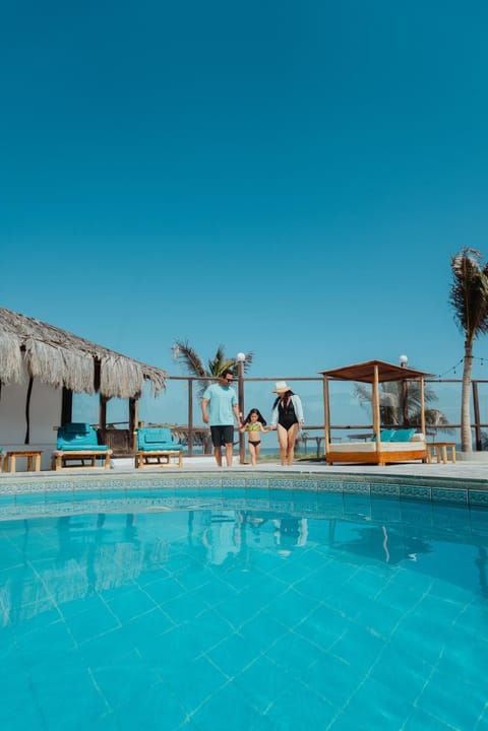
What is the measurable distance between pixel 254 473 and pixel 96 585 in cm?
390

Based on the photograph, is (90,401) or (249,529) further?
(90,401)

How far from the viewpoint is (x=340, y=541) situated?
369 centimetres

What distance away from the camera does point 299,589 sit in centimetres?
254

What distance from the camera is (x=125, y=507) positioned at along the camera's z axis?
222 inches

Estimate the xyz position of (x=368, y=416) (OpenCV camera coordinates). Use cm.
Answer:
(276, 114, 1034)

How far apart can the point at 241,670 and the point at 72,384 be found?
24.5 feet

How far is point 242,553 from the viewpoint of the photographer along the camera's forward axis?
3.33 metres

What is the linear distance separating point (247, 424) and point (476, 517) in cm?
554

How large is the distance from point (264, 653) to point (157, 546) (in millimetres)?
1935

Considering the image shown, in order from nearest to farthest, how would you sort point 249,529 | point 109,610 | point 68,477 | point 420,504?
point 109,610 → point 249,529 → point 420,504 → point 68,477

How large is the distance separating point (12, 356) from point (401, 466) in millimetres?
6554

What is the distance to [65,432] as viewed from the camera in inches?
329

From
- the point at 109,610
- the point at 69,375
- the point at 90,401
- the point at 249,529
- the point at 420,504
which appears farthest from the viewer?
the point at 90,401

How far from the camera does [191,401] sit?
32.2ft

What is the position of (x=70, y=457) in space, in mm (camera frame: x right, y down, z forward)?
(-3030, 1609, 8141)

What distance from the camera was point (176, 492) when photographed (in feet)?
20.7

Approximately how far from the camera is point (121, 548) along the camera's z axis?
139 inches

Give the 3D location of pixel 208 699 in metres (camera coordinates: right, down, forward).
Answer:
(-0.11, 1.09, 1.51)

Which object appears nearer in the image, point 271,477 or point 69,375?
point 271,477

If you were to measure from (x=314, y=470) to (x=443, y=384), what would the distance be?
6167 mm

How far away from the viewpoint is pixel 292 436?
7543mm

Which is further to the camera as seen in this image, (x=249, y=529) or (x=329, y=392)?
(x=329, y=392)
